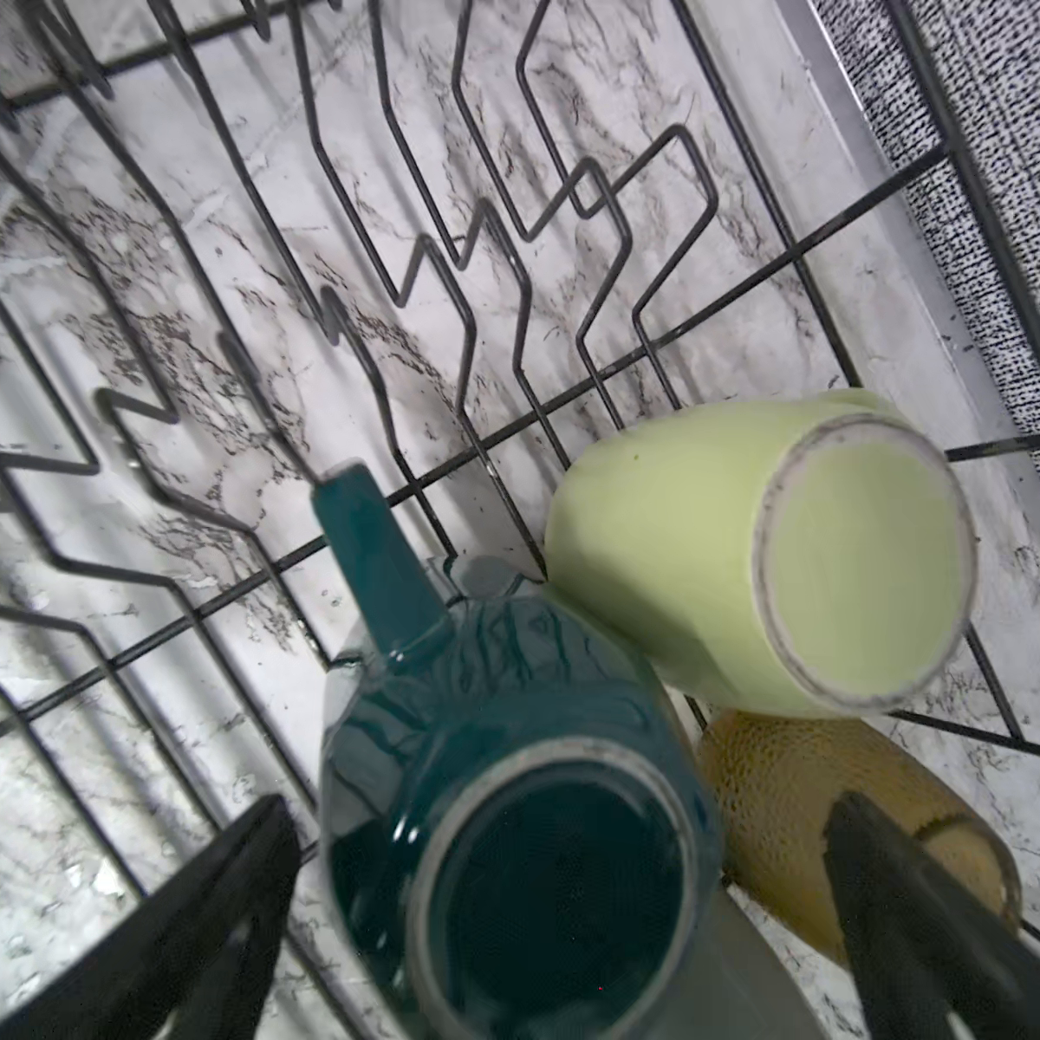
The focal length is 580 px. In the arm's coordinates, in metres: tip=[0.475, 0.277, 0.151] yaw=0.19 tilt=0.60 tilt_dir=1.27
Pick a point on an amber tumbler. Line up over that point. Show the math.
Amber tumbler: pixel (768, 791)
Where the gripper would land: (552, 831)
Offset right in the picture ≈ 0.094 m
Offset up in the picture ≈ -0.034 m (measured in the arm's xy plane; from this camera angle, the point appears above the landing spot)
Picture right, in the arm's axes = (cos(yaw), sin(yaw)) = (cos(0.19), sin(0.19)) = (0.982, 0.189)
Picture up, in the arm's axes = (-sin(yaw), cos(yaw)) = (-0.189, 0.982)
Move = offset right × picture right + offset up × picture up = 0.094 × (0.982, 0.189) + (-0.034) × (-0.189, 0.982) = (0.099, -0.016) m
Target = tip + move = (0.475, 0.277) + (0.099, -0.016) = (0.574, 0.261) m
Length of the move = √(0.099² + (-0.016)²) = 0.100 m
Lined up to begin with (within 0.02 m)? 0.100 ≥ 0.02, so no
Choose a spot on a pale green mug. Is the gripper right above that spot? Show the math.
Pale green mug: pixel (742, 557)
Where the gripper would land: (552, 831)
Offset right in the picture ≈ 0.039 m
Offset up in the picture ≈ 0.040 m
Picture right, in the arm's axes = (cos(yaw), sin(yaw)) = (cos(0.19), sin(0.19)) = (0.982, 0.189)
Picture up, in the arm's axes = (-sin(yaw), cos(yaw)) = (-0.189, 0.982)
Move = offset right × picture right + offset up × picture up = 0.039 × (0.982, 0.189) + 0.040 × (-0.189, 0.982) = (0.031, 0.047) m
Target = tip + move = (0.475, 0.277) + (0.031, 0.047) = (0.506, 0.324) m
Length of the move = √(0.031² + 0.047²) = 0.056 m
Lined up (within 0.02 m)? 0.056 ≥ 0.02, so no
